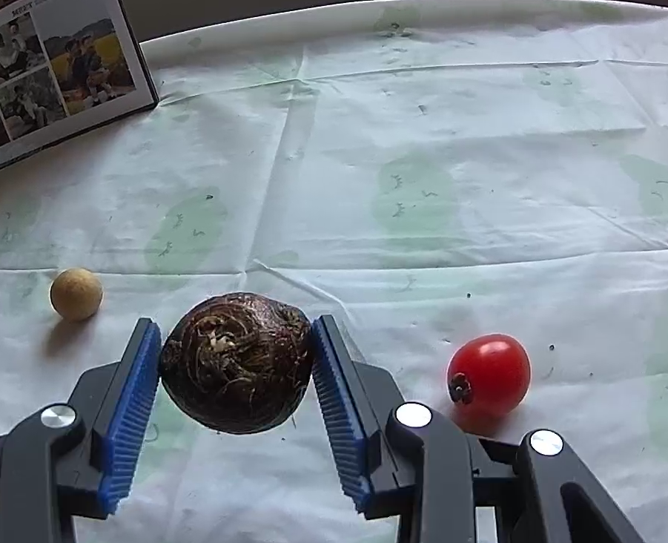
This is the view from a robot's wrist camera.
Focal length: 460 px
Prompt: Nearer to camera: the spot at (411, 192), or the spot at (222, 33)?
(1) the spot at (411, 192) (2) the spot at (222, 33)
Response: 1

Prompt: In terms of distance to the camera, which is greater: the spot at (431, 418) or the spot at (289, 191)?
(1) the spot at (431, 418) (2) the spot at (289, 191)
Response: 2

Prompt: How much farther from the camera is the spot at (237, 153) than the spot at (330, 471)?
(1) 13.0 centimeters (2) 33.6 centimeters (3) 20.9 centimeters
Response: 1

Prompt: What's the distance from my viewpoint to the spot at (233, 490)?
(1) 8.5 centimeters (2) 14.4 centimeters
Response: 2

